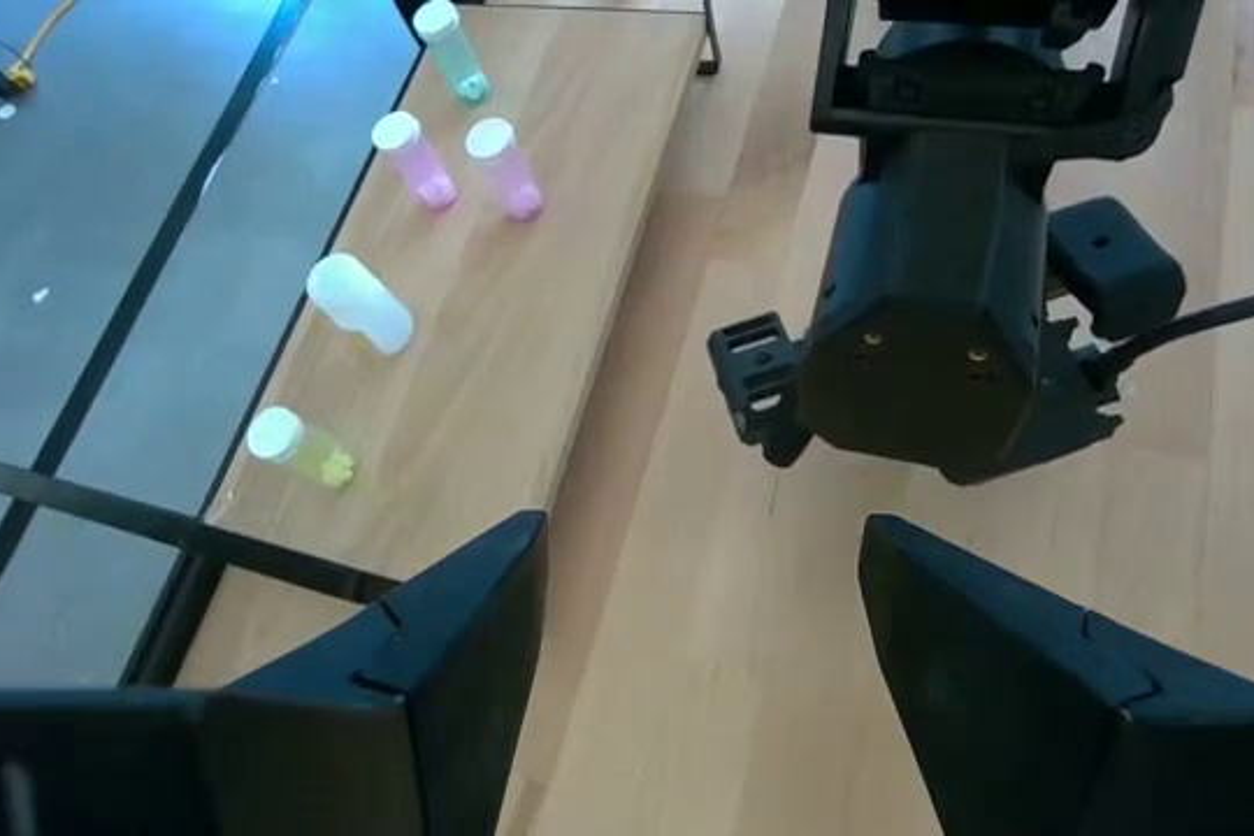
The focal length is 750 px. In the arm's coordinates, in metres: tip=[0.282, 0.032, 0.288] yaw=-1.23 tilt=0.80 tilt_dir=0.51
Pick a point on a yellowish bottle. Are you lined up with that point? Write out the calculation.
Yellowish bottle: pixel (284, 442)
Spot straight below the gripper: (762, 711)
Gap right in the image: about -0.219 m
Gap up in the image: about 0.117 m
Image right, in the arm's axes = (cos(yaw), sin(yaw)) = (cos(-1.23), sin(-1.23)) = (0.334, -0.942)
Image up, in the arm's axes = (-sin(yaw), cos(yaw)) = (0.942, 0.334)
Move = gap right * image right + gap up * image up = -0.219 * (0.334, -0.942) + 0.117 * (0.942, 0.334) = (0.037, 0.245) m
Target = tip + move = (0.282, 0.032) + (0.037, 0.245) = (0.319, 0.277) m
Distance to move = sqrt(0.037^2 + 0.245^2) = 0.248 m
Lined up (within 0.02 m)? 0.248 >= 0.02, so no
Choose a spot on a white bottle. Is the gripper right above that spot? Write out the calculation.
White bottle: pixel (349, 293)
Spot straight below the gripper: (762, 711)
Gap right in the image: about -0.199 m
Gap up in the image: about 0.200 m
Image right, in the arm's axes = (cos(yaw), sin(yaw)) = (cos(-1.23), sin(-1.23)) = (0.334, -0.942)
Image up, in the arm's axes = (-sin(yaw), cos(yaw)) = (0.942, 0.334)
Move = gap right * image right + gap up * image up = -0.199 * (0.334, -0.942) + 0.200 * (0.942, 0.334) = (0.122, 0.254) m
Target = tip + move = (0.282, 0.032) + (0.122, 0.254) = (0.404, 0.286) m
Distance to move = sqrt(0.122^2 + 0.254^2) = 0.282 m
Lined up (within 0.02 m)? 0.282 >= 0.02, so no
